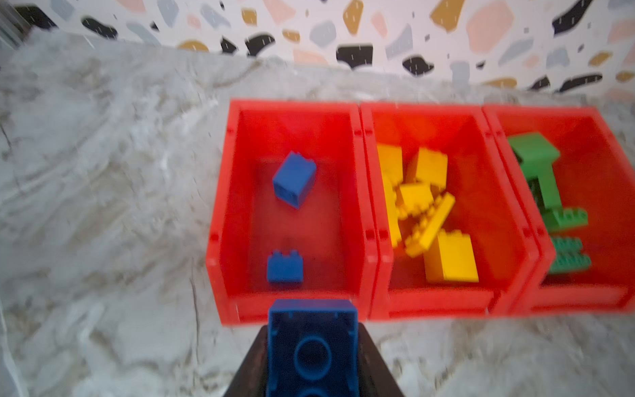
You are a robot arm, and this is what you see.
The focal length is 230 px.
How much distance separates the camera from the point at 94,54 in cm? Answer in JSON.
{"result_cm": 33.3}
Let me know the depth of the point at 499,137. (in cm) Answer in JSON.
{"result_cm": 21.4}
depth check: the point at 198,299 vs the point at 170,187, which is farther
Answer in JSON.
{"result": "point at 170,187"}
With the point at 387,378 as zero, what's the depth of the point at 242,175 in cm? Answer in JSON.
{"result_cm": 15.4}
The point at 420,176 — depth in cm? Answer in JSON.
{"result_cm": 24.5}
